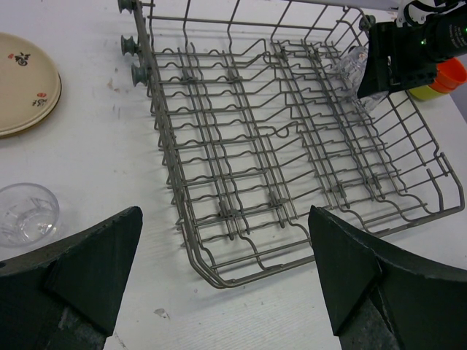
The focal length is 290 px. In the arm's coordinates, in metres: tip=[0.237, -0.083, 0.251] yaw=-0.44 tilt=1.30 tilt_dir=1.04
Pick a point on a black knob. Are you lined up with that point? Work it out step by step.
Black knob: pixel (139, 72)
Going straight down, the gripper lands at: (170, 275)
Offset right in the image ≈ -0.071 m
Offset up in the image ≈ 0.228 m
Image right, in the arm's axes = (cos(yaw), sin(yaw)) = (cos(-0.44), sin(-0.44)) = (0.905, -0.426)
Image up, in the arm's axes = (-sin(yaw), cos(yaw)) = (0.426, 0.905)
Move = offset right · image right + offset up · image up = -0.071 · (0.905, -0.426) + 0.228 · (0.426, 0.905) = (0.033, 0.237) m
Goal = tip + move = (0.237, -0.083) + (0.033, 0.237) = (0.270, 0.154) m
Length of the move = √(0.033² + 0.237²) = 0.239 m
Lined up (within 0.02 m)? 0.239 ≥ 0.02, so no
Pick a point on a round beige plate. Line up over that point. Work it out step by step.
Round beige plate: pixel (30, 79)
Going straight down, the gripper lands at: (170, 275)
Offset right in the image ≈ -0.209 m
Offset up in the image ≈ 0.235 m
Image right, in the arm's axes = (cos(yaw), sin(yaw)) = (cos(-0.44), sin(-0.44)) = (0.905, -0.426)
Image up, in the arm's axes = (-sin(yaw), cos(yaw)) = (0.426, 0.905)
Move = offset right · image right + offset up · image up = -0.209 · (0.905, -0.426) + 0.235 · (0.426, 0.905) = (-0.089, 0.302) m
Goal = tip + move = (0.237, -0.083) + (-0.089, 0.302) = (0.148, 0.219) m
Length of the move = √((-0.089)² + 0.302²) = 0.315 m
Already lined up (within 0.02 m)? 0.315 ≥ 0.02, so no
